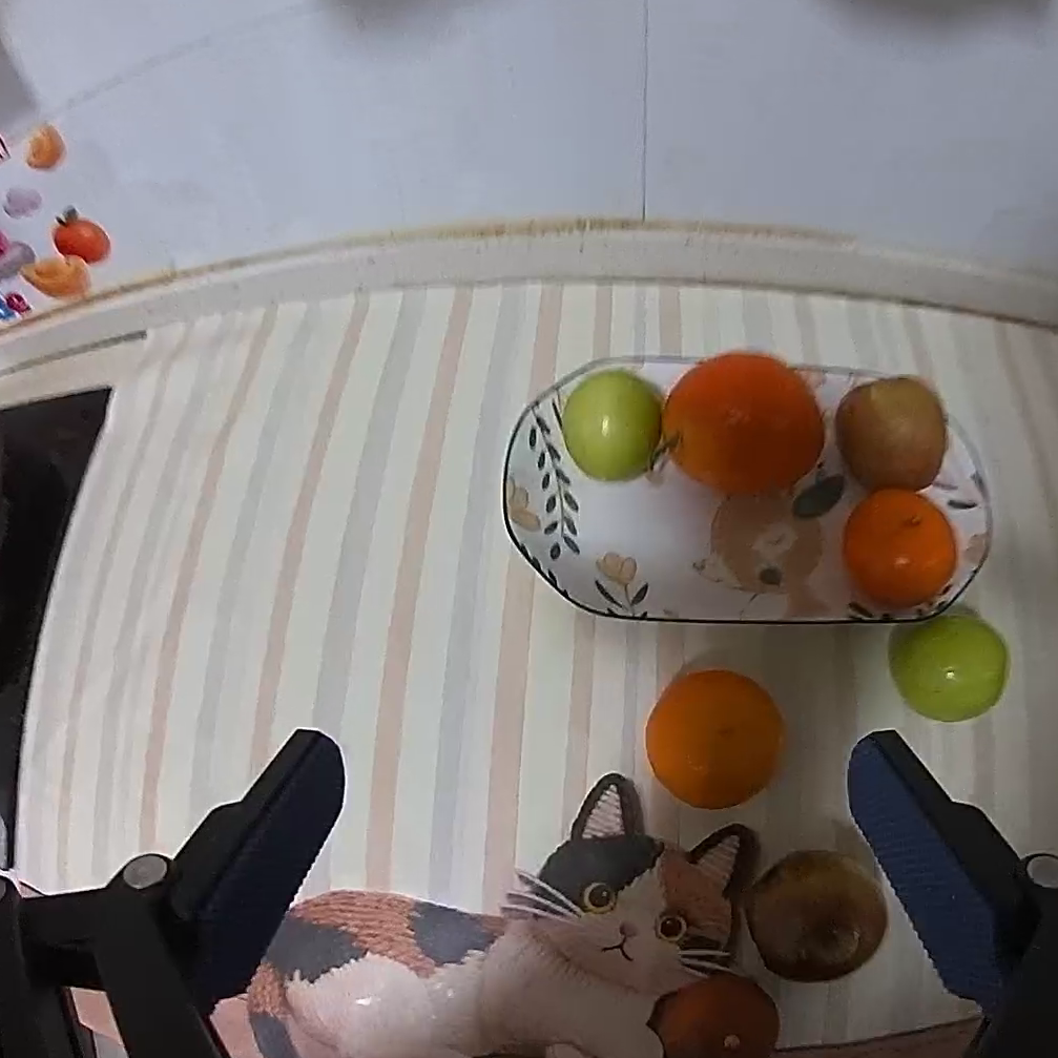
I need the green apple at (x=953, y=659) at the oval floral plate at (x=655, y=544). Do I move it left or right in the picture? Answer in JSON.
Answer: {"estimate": "left"}
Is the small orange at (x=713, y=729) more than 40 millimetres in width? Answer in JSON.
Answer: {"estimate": true}
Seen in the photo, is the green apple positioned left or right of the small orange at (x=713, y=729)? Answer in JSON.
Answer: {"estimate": "right"}
